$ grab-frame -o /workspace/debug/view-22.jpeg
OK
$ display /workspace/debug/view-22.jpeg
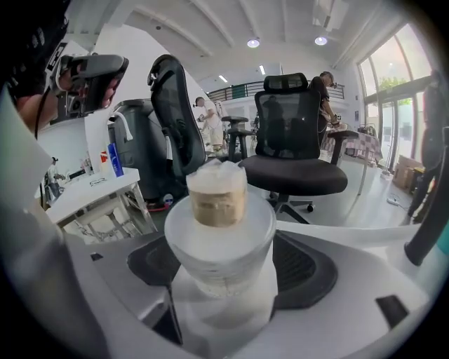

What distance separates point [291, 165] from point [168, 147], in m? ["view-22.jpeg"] Approx. 0.771 m
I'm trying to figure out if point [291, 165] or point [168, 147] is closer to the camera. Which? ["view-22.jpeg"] Point [291, 165]
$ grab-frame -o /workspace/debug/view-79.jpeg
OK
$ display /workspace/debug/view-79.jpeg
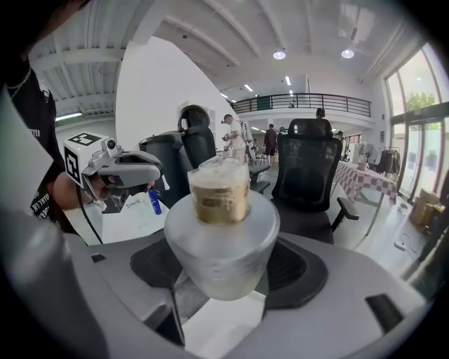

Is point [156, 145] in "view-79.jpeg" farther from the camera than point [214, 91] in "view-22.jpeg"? No
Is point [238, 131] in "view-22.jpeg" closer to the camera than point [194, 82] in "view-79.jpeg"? Yes
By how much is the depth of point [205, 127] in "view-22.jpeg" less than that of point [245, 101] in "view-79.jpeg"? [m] 3.619 m
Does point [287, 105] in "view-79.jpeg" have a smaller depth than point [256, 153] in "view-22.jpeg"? No
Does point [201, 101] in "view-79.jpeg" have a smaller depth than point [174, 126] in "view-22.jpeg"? No
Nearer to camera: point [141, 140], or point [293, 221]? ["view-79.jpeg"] Point [293, 221]
